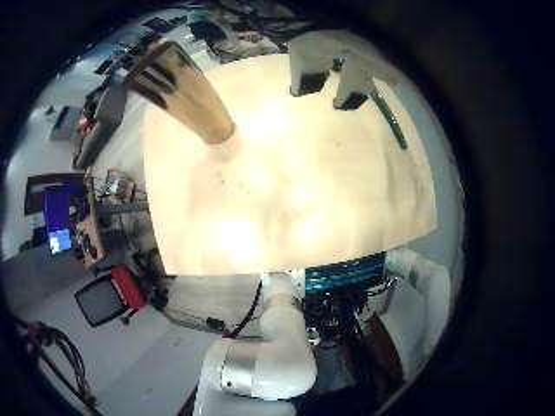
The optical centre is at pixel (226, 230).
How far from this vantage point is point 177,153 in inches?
14.33

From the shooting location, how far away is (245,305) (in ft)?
4.049

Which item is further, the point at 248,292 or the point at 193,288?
the point at 193,288

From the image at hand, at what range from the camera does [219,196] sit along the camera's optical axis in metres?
0.350

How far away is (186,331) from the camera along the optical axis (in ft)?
4.606

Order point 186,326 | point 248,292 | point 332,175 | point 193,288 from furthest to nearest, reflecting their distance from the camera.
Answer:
point 186,326, point 193,288, point 248,292, point 332,175

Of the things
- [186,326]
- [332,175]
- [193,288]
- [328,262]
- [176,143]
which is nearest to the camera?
[332,175]

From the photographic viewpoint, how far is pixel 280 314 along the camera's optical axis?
0.715ft

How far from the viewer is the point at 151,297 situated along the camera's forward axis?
4.940ft

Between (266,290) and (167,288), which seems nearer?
(266,290)

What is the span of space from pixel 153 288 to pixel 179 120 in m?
1.784

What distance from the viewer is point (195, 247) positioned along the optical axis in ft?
1.329

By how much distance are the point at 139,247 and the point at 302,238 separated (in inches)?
74.96

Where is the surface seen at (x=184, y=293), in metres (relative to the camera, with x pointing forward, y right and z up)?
(1.442, -0.543, -0.774)

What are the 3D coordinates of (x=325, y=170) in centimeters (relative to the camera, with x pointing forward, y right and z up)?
(25.4, 23.6, 14.8)

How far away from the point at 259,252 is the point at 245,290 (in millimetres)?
1011

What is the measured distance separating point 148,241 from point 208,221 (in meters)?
1.483

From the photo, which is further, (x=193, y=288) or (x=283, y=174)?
(x=193, y=288)

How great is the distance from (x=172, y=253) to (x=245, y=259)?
0.263 m

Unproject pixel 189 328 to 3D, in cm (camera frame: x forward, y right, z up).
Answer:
(148.6, -54.4, -136.1)

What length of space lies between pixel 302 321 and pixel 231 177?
14.89 inches

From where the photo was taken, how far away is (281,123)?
0.262 metres

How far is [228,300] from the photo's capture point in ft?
4.210
